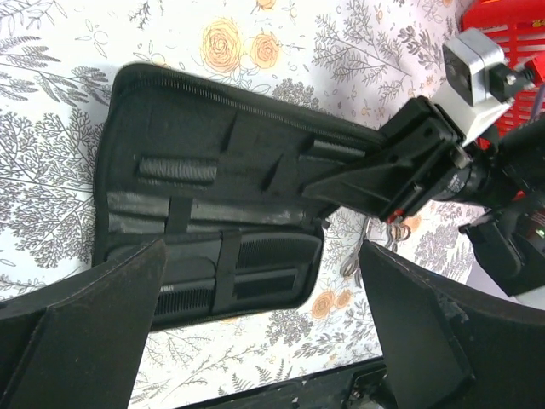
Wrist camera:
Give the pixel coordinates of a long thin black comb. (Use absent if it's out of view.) <268, 253>
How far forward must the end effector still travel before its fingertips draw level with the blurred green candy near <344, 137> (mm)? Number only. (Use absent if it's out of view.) absent
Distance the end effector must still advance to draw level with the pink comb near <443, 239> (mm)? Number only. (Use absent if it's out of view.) absent
